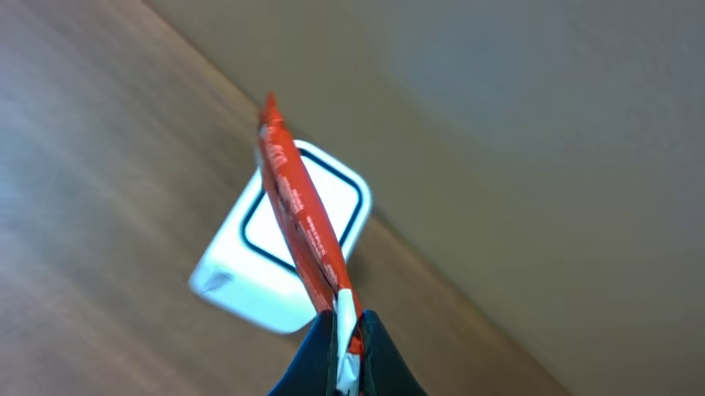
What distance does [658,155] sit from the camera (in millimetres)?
237

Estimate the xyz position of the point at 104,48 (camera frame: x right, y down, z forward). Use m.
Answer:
(-0.224, -0.135, 0.323)

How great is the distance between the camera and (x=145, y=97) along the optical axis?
0.32 meters

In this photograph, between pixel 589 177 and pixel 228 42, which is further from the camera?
pixel 228 42

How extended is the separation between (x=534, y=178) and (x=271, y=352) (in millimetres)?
253

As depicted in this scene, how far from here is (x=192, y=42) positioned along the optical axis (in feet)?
1.24

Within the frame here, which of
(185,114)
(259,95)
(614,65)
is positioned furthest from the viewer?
(259,95)

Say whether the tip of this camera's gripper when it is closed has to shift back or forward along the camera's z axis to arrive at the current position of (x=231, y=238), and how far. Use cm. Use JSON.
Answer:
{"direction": "forward", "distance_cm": 14.2}

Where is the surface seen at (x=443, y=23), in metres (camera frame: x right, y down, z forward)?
(0.067, -0.124, 0.253)

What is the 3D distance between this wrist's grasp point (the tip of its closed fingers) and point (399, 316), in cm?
28.0

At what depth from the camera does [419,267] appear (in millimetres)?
400

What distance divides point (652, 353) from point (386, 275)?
26.1 centimetres

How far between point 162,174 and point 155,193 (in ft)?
0.06

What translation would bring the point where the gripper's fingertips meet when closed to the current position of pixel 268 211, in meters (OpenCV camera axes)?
(-0.056, -0.025, 0.154)

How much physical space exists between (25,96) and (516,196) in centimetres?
40.1

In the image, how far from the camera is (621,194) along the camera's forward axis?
26.3 centimetres

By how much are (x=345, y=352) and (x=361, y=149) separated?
0.983ft

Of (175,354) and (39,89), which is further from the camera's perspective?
(39,89)

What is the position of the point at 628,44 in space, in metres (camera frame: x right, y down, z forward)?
(0.166, -0.090, 0.209)

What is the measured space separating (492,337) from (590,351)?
97mm

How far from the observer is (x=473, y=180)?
320mm

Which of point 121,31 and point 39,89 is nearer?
point 39,89

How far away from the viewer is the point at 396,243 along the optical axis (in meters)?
0.40

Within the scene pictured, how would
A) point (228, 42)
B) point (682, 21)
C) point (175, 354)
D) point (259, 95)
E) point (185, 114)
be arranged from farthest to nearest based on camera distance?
point (259, 95)
point (228, 42)
point (185, 114)
point (175, 354)
point (682, 21)

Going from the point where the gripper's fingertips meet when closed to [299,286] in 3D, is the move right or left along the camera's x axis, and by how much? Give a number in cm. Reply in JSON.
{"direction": "left", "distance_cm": 3.5}

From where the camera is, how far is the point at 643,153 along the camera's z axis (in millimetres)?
240

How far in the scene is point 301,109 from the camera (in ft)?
1.21
